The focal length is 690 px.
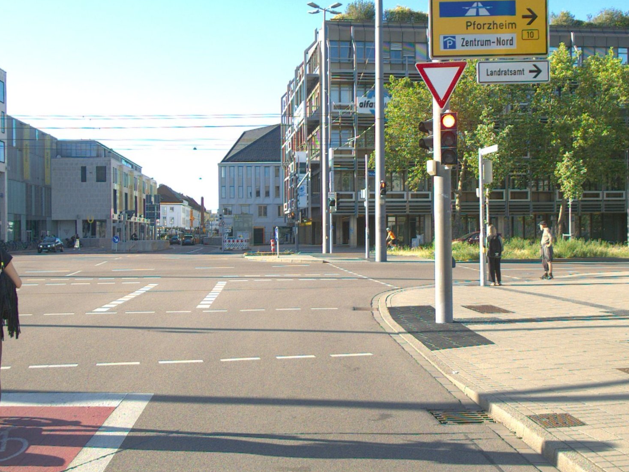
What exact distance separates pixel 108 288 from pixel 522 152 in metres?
48.7

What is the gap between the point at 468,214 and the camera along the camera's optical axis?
72.1 meters

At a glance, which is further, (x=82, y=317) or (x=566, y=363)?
(x=82, y=317)

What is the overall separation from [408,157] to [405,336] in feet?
172

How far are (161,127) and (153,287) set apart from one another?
19495mm

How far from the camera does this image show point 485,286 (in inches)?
709

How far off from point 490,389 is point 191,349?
397cm

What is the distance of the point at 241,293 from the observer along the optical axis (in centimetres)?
1637

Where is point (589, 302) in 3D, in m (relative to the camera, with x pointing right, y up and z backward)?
(5.40, -1.24, -13.74)

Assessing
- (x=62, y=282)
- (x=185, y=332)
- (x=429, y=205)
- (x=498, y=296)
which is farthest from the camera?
(x=429, y=205)

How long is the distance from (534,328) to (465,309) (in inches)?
113

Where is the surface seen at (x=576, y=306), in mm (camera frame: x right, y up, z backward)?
(4916, -1263, -13120)

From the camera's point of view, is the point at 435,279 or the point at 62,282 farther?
the point at 435,279

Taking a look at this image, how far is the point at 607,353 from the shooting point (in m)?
8.19

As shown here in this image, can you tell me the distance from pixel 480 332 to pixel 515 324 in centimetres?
98

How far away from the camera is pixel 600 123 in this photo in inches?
2265

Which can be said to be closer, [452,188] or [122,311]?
[122,311]

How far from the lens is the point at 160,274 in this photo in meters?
23.2

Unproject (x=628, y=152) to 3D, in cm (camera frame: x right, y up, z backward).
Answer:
(3209, 814, -7138)

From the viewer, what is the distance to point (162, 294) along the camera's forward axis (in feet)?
53.1

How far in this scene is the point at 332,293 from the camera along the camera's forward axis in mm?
16348

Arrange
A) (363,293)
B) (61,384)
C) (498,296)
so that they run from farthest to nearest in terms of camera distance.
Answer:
(363,293) → (498,296) → (61,384)

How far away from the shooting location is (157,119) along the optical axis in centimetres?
3363
